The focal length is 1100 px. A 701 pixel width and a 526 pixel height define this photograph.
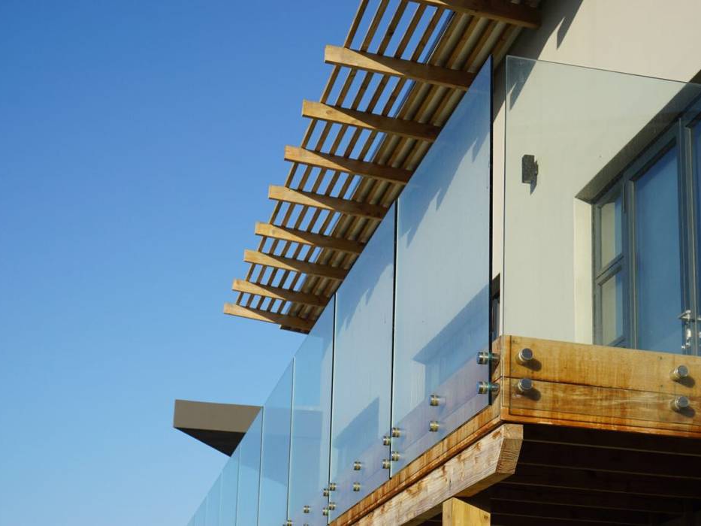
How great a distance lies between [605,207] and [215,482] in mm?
7935

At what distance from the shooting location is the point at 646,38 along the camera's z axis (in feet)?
22.5

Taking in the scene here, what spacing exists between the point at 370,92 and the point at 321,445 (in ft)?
13.2

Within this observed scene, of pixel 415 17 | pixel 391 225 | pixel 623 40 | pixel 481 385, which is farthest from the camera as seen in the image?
pixel 415 17

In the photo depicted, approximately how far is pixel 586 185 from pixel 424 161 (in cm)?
98

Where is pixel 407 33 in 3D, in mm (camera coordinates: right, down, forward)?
(461, -1851, 8877)

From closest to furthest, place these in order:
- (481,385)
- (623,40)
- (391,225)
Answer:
(481,385) < (391,225) < (623,40)

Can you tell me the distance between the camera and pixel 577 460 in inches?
176

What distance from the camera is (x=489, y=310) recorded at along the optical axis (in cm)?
401

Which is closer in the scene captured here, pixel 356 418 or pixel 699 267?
pixel 699 267

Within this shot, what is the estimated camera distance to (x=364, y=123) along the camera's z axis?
32.5 ft

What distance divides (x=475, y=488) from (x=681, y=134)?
5.54ft

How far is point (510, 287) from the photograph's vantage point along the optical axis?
3.97 metres

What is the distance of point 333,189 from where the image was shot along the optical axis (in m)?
11.5

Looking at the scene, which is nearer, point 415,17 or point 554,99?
point 554,99

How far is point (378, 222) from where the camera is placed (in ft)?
38.9

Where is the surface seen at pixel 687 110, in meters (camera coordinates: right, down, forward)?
(1.38, -0.62, 4.50)

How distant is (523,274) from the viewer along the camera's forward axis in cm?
400

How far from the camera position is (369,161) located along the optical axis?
1079cm

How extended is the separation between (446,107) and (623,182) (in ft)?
17.9

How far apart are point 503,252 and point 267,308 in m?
11.0

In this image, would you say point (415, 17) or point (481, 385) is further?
point (415, 17)

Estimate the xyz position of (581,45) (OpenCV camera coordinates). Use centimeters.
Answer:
(165, -156, 786)
